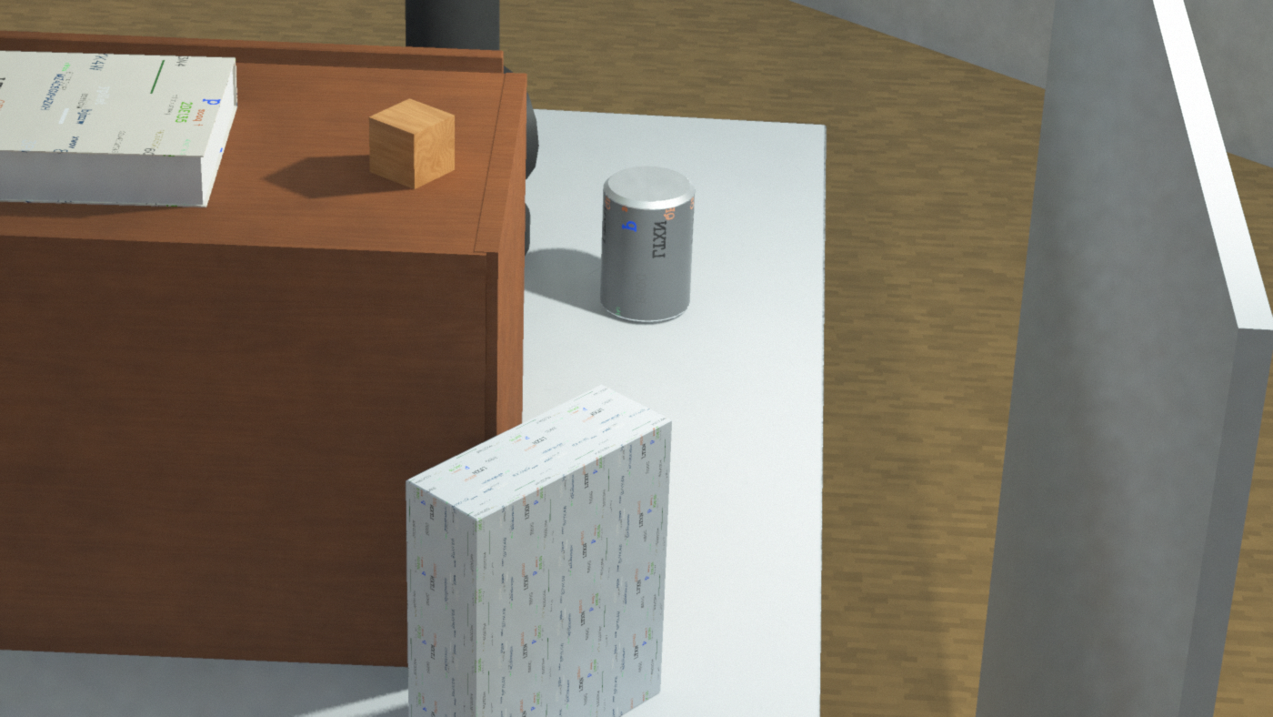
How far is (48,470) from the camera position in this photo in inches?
70.18

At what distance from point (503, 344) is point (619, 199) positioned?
1.494ft

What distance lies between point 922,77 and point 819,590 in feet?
10.239

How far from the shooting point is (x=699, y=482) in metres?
2.062

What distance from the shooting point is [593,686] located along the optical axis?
5.820ft

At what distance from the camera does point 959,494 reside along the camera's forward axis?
12.317 feet

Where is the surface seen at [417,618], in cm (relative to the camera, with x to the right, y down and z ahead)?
(-13.3, 15.8, 170.1)

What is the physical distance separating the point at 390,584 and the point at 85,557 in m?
0.199

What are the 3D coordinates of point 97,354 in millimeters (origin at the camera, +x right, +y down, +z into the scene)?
(-335, -3, 1740)

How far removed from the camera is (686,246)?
7.391ft

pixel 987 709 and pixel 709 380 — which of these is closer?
pixel 709 380

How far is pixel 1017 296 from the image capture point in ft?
13.967

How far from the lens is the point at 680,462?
2086 millimetres

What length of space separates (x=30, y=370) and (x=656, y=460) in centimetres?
39.6

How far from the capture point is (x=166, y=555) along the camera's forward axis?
5.943ft

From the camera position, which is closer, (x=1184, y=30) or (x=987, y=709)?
(x=1184, y=30)

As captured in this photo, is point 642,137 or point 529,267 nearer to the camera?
point 529,267
